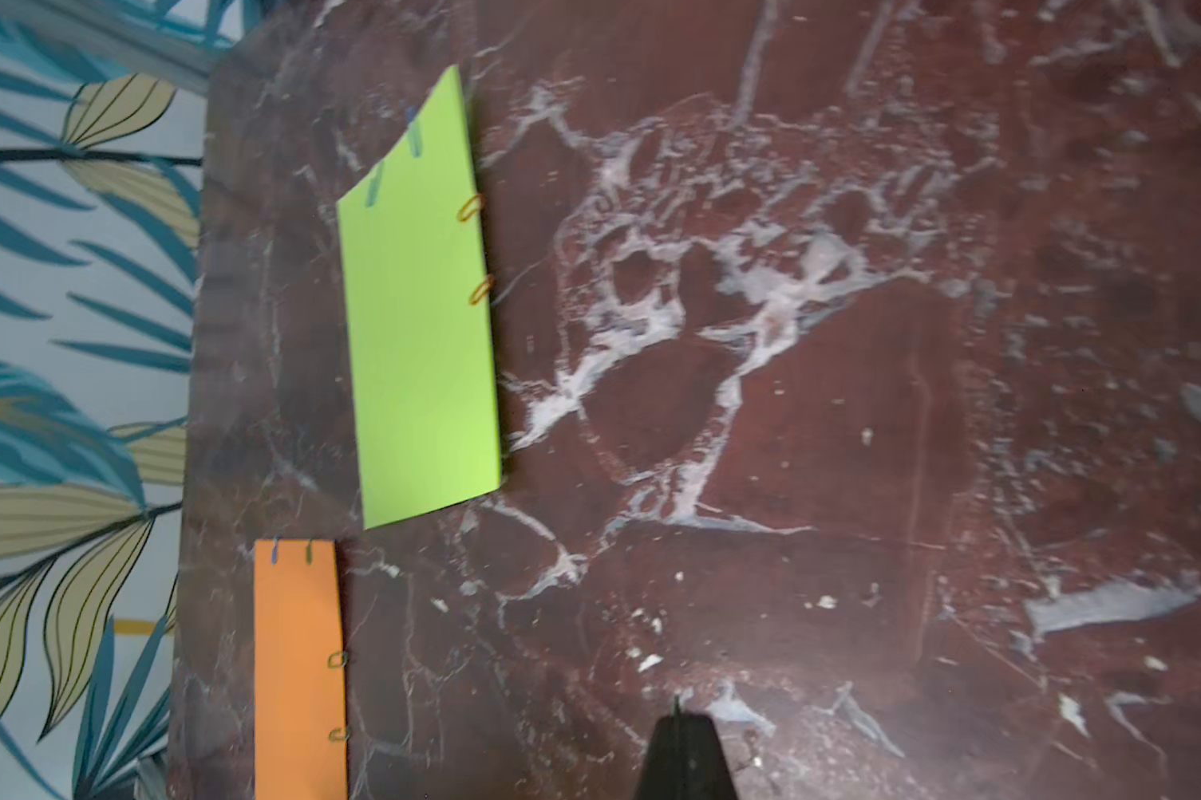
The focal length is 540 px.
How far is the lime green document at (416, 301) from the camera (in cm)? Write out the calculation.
Real size ≈ 21.1 cm
Opposite edges: (402, 137), (434, 509)
Size in pixels = √((434 - 402)² + (509 - 137)²) = 373 px
Depth = focal length × real size / size in pixels = 540 × 21.1 / 373 = 30.5 cm
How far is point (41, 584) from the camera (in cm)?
54.4
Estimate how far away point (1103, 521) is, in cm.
13.4
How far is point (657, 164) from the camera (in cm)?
21.7
